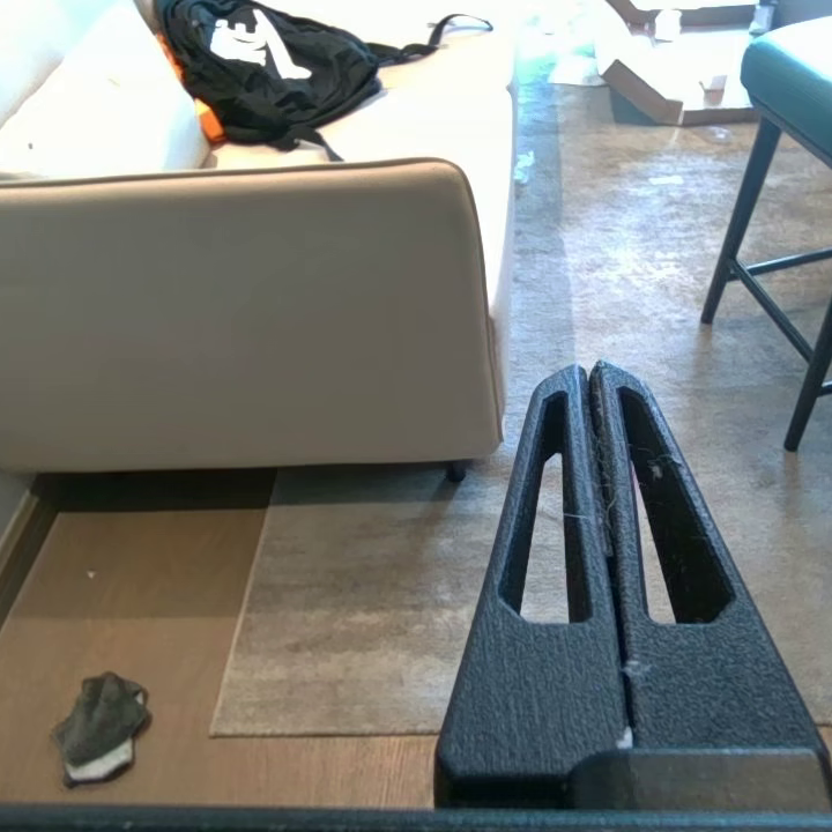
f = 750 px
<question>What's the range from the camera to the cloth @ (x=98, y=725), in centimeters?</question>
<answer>108.1 centimeters.</answer>
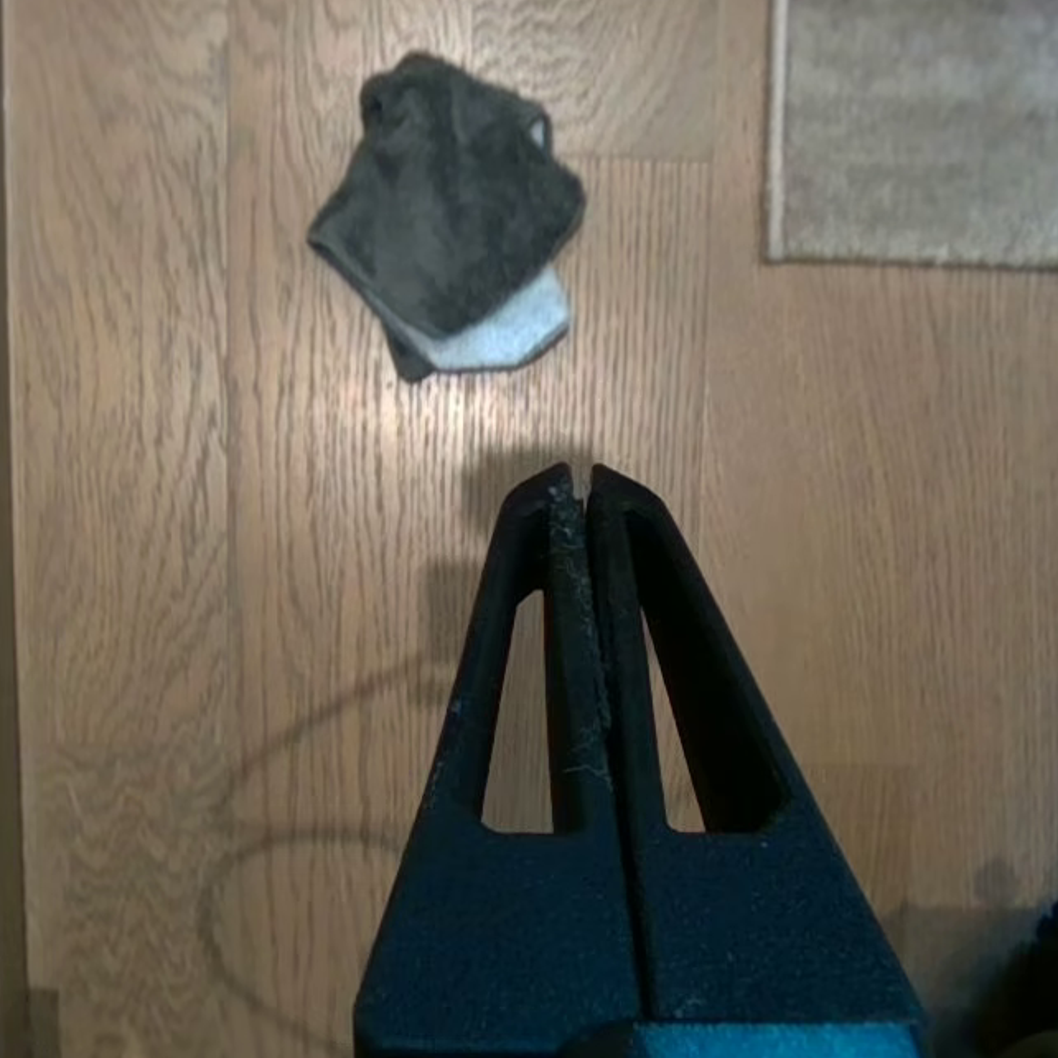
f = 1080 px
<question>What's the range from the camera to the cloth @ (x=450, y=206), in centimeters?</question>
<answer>52.0 centimeters.</answer>
